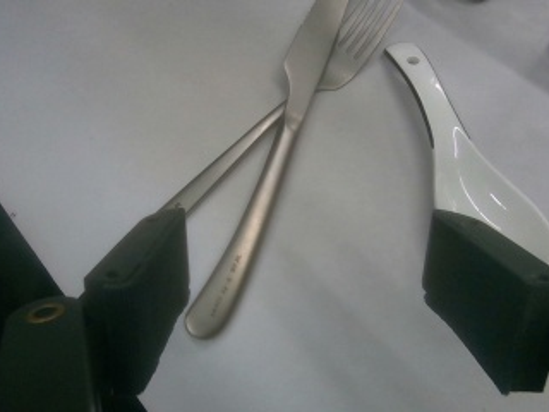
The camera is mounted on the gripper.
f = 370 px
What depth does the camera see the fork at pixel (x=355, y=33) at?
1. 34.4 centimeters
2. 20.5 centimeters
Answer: 2
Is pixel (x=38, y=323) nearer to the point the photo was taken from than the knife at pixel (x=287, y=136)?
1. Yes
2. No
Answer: 1
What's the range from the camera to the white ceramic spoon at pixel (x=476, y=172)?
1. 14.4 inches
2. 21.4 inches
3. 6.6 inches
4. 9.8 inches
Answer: 3
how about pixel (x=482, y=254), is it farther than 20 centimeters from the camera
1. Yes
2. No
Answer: 2
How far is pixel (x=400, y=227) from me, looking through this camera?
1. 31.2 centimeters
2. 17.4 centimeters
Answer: 2
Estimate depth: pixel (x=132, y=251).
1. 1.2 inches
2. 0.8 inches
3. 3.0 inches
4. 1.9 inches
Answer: 3
